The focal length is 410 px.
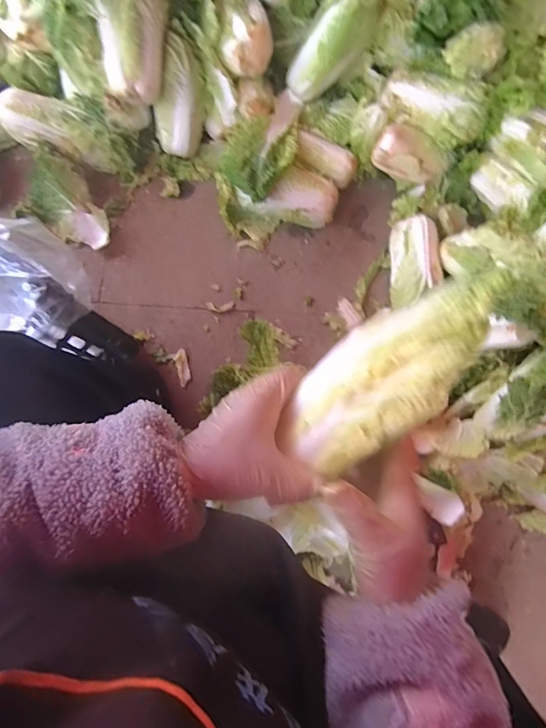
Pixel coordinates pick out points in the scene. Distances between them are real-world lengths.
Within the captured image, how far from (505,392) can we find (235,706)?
0.599 meters

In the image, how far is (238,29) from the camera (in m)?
0.671

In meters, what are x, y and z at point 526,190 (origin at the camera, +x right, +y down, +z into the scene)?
(0.429, -0.293, 0.694)

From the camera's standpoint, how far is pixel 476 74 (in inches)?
26.43

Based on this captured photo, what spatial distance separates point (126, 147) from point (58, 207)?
17.8 cm

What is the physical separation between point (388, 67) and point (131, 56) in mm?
447

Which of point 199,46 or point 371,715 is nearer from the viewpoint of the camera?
point 371,715

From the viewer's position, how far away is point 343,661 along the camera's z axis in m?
0.256

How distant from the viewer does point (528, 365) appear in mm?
629

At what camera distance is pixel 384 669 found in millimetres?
239

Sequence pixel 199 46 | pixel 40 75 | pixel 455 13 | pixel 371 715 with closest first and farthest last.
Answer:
pixel 371 715, pixel 455 13, pixel 199 46, pixel 40 75

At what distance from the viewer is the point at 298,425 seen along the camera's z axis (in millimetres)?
298

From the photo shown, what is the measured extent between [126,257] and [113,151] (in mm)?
199

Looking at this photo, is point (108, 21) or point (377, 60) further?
point (377, 60)

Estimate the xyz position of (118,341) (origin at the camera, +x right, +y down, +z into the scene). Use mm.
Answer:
(-268, -39, 710)

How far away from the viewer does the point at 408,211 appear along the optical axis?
76.9cm

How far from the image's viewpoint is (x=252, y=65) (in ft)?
2.290

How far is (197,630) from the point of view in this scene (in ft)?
0.753

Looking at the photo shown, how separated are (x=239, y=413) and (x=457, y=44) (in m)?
0.713

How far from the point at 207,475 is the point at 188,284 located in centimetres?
61.5

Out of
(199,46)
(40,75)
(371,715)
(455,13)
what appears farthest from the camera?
(40,75)

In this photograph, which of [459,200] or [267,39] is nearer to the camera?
[267,39]

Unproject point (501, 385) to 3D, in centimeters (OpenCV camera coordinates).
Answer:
(36.7, 3.4, 66.0)
